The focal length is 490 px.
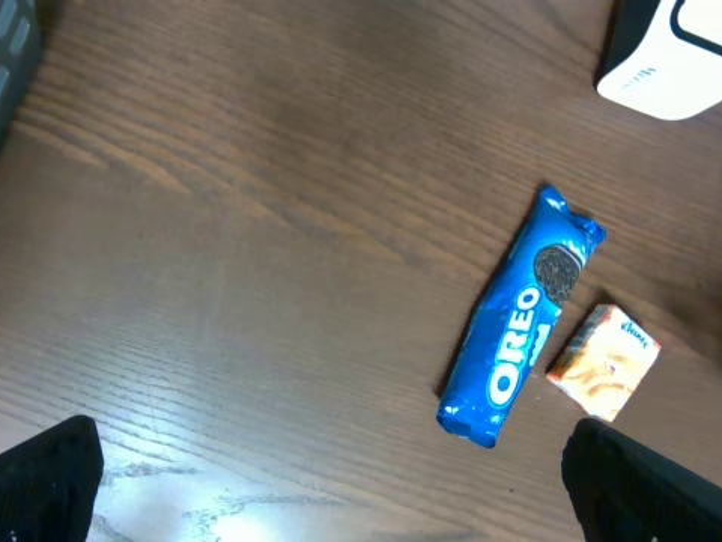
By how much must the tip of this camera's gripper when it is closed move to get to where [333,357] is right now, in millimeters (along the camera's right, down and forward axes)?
(-14, 30, 264)

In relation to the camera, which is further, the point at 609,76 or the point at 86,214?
the point at 609,76

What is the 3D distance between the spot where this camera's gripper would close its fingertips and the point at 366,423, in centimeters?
28.0

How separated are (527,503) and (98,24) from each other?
0.477 meters

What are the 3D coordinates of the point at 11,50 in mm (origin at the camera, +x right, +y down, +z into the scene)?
(-199, -125, 263)

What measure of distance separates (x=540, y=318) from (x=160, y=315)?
0.881 feet

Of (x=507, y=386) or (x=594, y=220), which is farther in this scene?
(x=594, y=220)

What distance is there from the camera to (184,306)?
0.336 metres

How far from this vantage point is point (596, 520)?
8.8 centimetres

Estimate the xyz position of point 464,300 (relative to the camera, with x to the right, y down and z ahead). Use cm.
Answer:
(7.9, 2.3, 38.3)

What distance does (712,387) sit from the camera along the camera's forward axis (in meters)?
0.432

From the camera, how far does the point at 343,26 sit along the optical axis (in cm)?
36.7

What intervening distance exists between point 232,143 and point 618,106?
319 mm

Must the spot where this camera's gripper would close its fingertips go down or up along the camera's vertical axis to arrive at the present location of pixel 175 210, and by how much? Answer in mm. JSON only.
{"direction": "up", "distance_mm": 77}

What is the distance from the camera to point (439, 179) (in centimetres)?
38.1

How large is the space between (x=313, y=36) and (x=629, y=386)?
0.354 metres

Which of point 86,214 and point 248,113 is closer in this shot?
point 86,214

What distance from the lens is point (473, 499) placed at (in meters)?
0.380

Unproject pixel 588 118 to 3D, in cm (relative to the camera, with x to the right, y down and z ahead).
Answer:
(18.6, -12.5, 41.2)

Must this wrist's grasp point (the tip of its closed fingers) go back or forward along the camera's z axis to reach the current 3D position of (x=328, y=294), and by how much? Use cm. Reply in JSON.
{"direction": "forward", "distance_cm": 26.4}

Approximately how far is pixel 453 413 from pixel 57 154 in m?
0.328

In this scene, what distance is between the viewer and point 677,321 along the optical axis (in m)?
0.426

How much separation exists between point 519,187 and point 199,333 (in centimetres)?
27.0

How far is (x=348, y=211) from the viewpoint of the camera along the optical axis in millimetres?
364

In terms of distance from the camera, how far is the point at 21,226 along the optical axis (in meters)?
0.312
